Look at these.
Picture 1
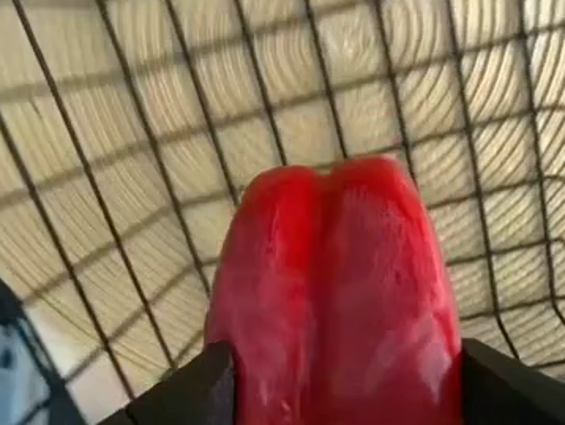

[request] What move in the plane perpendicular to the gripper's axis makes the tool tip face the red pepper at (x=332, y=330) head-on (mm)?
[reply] left by 5, then up by 11
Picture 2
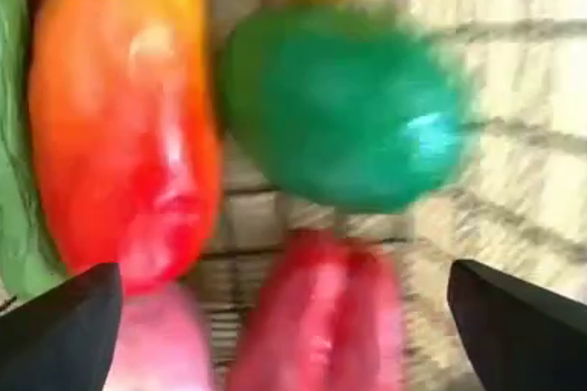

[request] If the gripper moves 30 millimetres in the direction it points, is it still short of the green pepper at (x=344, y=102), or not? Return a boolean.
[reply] true
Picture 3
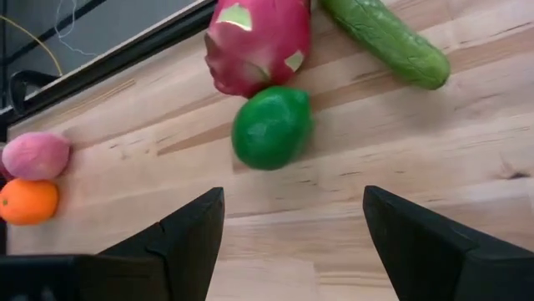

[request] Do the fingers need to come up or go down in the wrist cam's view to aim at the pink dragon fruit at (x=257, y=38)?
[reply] up
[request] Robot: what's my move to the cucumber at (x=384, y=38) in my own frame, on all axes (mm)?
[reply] right by 80, then up by 65, then forward by 139
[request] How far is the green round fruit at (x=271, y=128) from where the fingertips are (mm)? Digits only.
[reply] 117
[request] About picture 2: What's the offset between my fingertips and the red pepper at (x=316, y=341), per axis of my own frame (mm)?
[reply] right by 16, then down by 62, then forward by 61
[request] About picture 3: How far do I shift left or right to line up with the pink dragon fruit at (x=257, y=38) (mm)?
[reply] left by 23
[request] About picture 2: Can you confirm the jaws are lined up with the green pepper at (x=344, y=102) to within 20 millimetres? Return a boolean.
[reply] false
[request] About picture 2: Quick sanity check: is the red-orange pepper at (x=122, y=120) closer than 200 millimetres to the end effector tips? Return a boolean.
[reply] true
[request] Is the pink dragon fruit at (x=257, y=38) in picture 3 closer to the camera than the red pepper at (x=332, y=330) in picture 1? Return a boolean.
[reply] false
